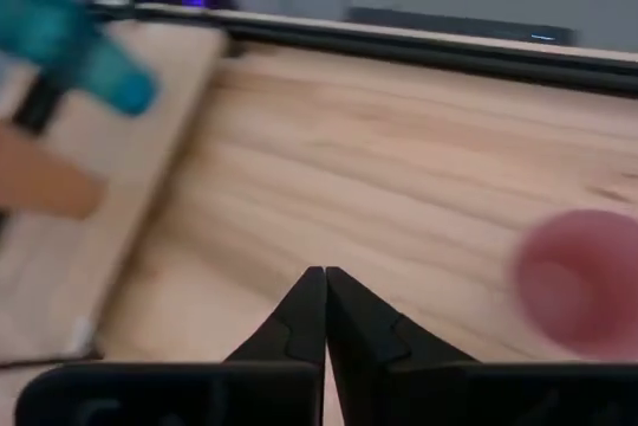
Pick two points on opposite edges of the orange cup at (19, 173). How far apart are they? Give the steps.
True size ≈ 7.8 cm
Edges: (15, 210), (24, 132)
Apparent size = sqrt((24 - 15)^2 + (210 - 132)^2) = 79 px
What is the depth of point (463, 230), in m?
0.331
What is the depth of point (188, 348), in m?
0.403
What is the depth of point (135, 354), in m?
0.427
